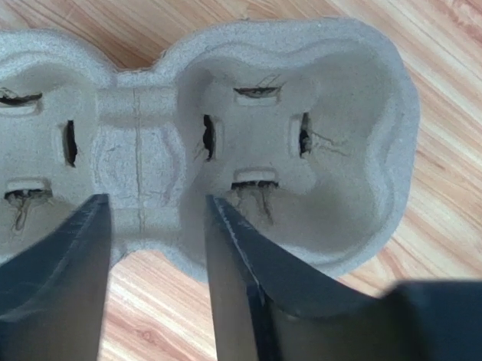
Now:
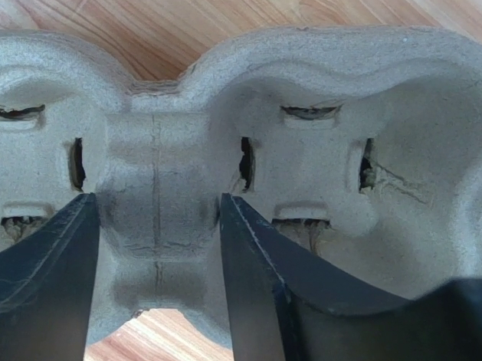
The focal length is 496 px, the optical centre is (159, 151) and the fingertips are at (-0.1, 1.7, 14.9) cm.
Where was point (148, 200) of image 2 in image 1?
[132, 157]
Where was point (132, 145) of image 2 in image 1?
[118, 115]
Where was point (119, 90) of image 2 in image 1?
[108, 69]
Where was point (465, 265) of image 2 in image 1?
[379, 201]
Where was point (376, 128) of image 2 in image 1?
[310, 103]
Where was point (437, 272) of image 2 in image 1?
[360, 211]
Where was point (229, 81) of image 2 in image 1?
[192, 59]
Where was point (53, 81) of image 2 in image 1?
[55, 64]
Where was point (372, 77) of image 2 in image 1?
[298, 54]
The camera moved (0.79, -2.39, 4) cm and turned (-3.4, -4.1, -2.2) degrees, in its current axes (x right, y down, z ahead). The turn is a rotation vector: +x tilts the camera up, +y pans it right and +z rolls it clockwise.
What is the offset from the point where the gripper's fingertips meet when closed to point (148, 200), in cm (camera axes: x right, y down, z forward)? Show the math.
Same point in image 1: (132, 157)
Lens distortion: small
Without the rotation = (132, 157) rotated by (3.4, 4.1, 2.2) degrees = (168, 127)
Shift in y = 127 - 200 = -73 px
Pixels from centre = 127 - 151 = -24 px
Depth = (focal length * move down - pixels from centre * move ahead) / shift = (496 * (-2.39) - (-24) * 4) / (-73) = (-1185.44 - (-96)) / (-73) = -1089.44 / (-73) = 14.9 cm
Right of the camera = (x - centre x) * depth / focal length = (148 - 159) * 14.9 / 496 = -0.3 cm
Down from the camera = (y - centre y) * depth / focal length = (200 - 151) * 14.9 / 496 = 1.5 cm
From the fingertips = (right, down, depth) - fingertips = (-0.3, 1.5, 14.9) - (-0.1, 1.7, 14.9) = (-0.2, -0.2, 0.0) cm
If I closed now, would that point be between the fingertips? yes
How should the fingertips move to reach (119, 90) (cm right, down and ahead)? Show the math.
Same point in image 1: (108, 69)
Lens distortion: small
Without the rotation = (108, 69) rotated by (3.4, 4.1, 2.2) degrees = (147, 38)
Shift in y = 38 - 90 = -52 px
Pixels from centre = 38 - 151 = -113 px
Depth = (focal length * move down - pixels from centre * move ahead) / shift = (496 * (-2.39) - (-113) * 4) / (-52) = (-1185.44 - (-452)) / (-52) = -733.44 / (-52) = 14.1 cm
Right of the camera = (x - centre x) * depth / focal length = (119 - 159) * 14.1 / 496 = -1.1 cm
Down from the camera = (y - centre y) * depth / focal length = (90 - 151) * 14.1 / 496 = -1.7 cm
From the fingertips = (right, down, depth) - fingertips = (-1.1, -1.7, 14.1) - (-0.1, 1.7, 14.9) = (-1.0, -3.4, -0.8) cm
If I closed now, would that point be between the fingertips? no
